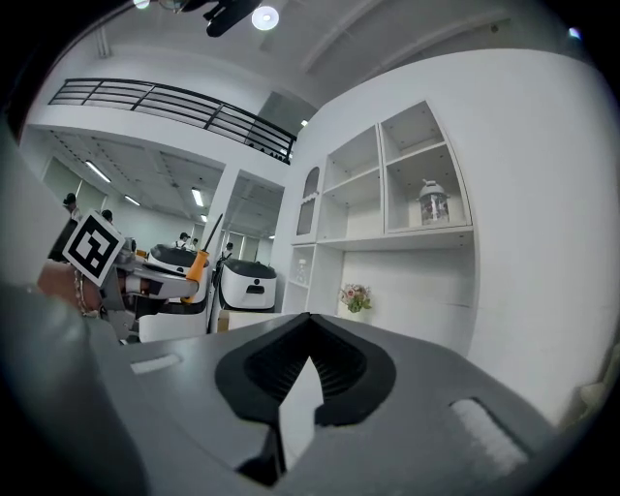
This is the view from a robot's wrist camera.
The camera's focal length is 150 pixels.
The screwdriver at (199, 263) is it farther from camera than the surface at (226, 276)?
no

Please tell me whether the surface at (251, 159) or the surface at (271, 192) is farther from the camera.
surface at (271, 192)

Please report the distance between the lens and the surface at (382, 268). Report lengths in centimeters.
70.7

